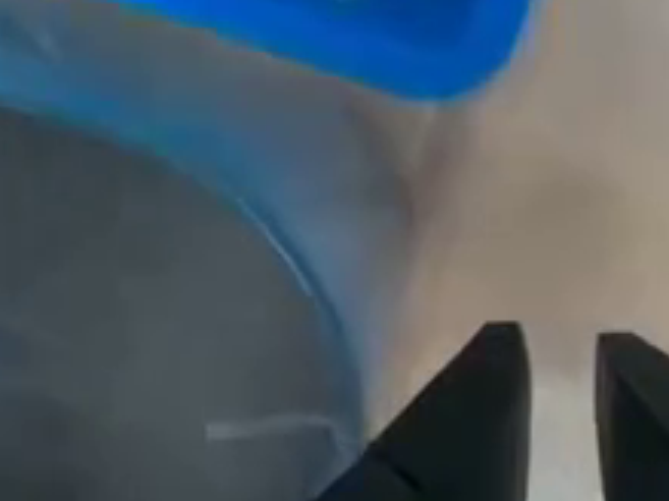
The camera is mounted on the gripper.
In the real scene, the spot at pixel column 386, row 438 and the spot at pixel column 258, row 10 are separated by 44 millimeters, point to point.
The camera sees the spot at pixel column 386, row 438 at a depth of 79 millimeters.
From the lens, the spot at pixel column 484, row 426 is about 79 millimeters away.
From the lens, the spot at pixel column 578, row 432 is about 165 millimeters away.
Looking through the camera, the spot at pixel column 258, row 10 is about 98 millimeters away.
